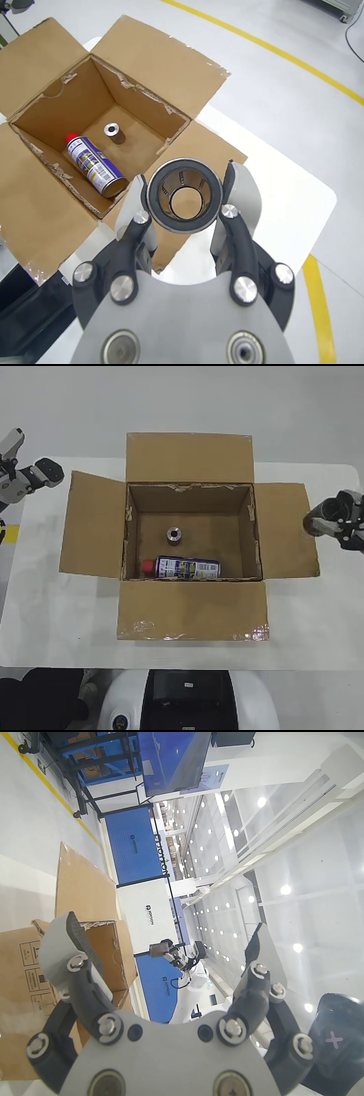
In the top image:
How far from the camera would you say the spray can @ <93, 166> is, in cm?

The depth is 38.0 cm.

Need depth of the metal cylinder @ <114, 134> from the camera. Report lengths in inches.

Close to 16.4 in.

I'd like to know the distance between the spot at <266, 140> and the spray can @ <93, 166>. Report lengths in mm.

The distance is about 1152 mm.

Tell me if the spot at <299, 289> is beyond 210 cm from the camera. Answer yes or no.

no

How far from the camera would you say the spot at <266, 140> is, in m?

The depth is 1.150 m.

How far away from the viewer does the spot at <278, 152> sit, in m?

I'd estimate 0.439 m.

